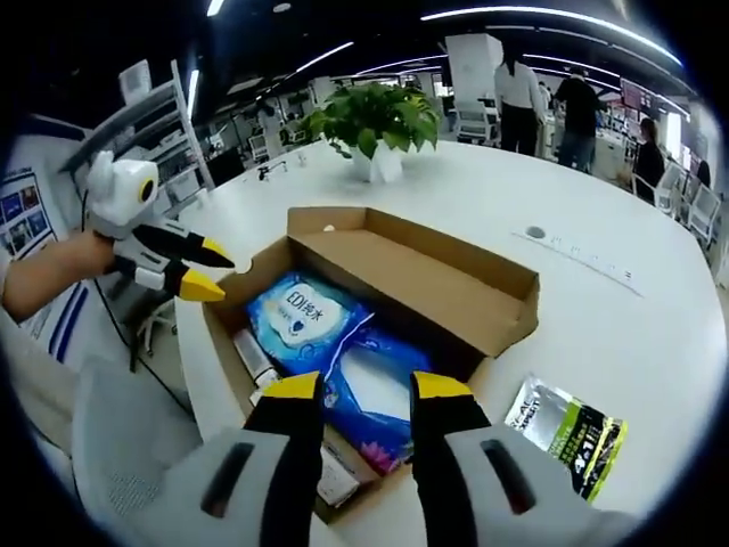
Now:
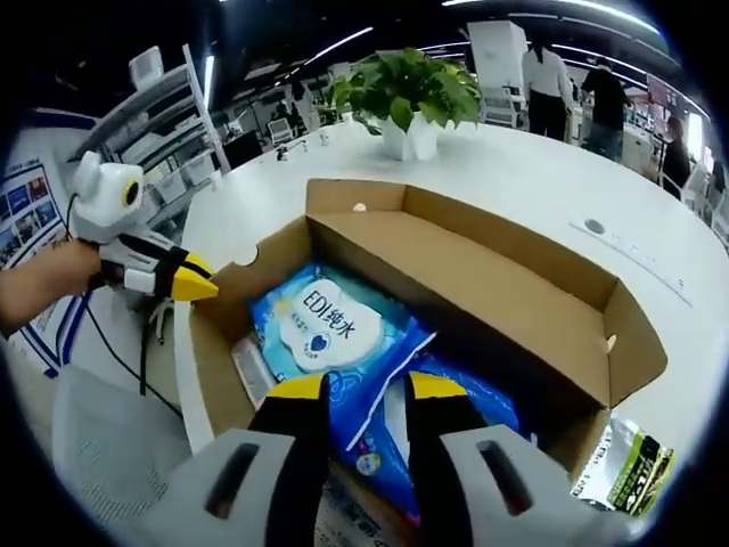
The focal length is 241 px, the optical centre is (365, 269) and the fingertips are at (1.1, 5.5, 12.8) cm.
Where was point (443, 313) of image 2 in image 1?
[381, 302]
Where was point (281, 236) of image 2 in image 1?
[269, 252]
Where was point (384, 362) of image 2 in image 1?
[341, 334]
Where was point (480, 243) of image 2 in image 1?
[424, 253]
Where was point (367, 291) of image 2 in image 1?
[332, 290]
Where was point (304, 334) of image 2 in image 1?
[288, 321]
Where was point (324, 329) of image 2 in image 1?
[301, 317]
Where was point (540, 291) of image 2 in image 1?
[469, 287]
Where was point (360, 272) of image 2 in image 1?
[327, 278]
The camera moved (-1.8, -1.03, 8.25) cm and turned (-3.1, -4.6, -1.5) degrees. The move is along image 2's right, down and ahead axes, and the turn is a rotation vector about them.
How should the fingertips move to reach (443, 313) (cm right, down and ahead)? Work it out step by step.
In image 1: (381, 302)
Lens distortion: too large to triangulate
Depth by eye ≈ 13.5 cm
Right of the camera ≈ 4.6 cm
Down from the camera ≈ 2.6 cm
Offset = (right, down, depth) − fingertips = (4.6, 2.6, 13.5) − (1.1, 5.5, 12.8) = (3.5, -2.9, 0.7) cm
Between the fingers? no
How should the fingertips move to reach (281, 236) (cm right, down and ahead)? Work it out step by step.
In image 1: (269, 252)
Lens distortion: too large to triangulate
Depth by eye ≈ 23.4 cm
Right of the camera ≈ -8.5 cm
Down from the camera ≈ -3.4 cm
Offset = (right, down, depth) − fingertips = (-8.5, -3.4, 23.4) − (1.1, 5.5, 12.8) = (-9.6, -8.9, 10.6) cm
Between the fingers? no
